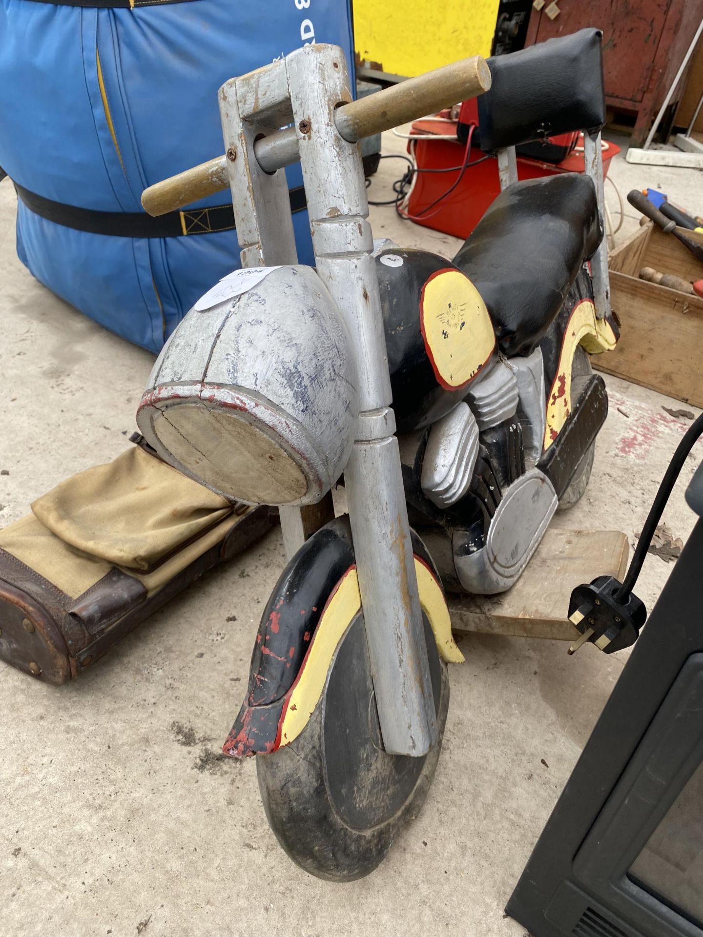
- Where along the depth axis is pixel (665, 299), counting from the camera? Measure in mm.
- Roughly 1556 millimeters
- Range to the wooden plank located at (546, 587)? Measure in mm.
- Roughly 1077 millimeters
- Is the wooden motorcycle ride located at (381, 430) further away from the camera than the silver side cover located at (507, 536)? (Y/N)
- N
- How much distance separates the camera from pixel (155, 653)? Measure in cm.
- Roughly 116.8 centimeters
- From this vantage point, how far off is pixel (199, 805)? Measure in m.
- Roughly 1.004 meters
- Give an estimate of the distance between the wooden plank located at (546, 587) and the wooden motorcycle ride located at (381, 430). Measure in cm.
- Roughly 41.5 centimeters
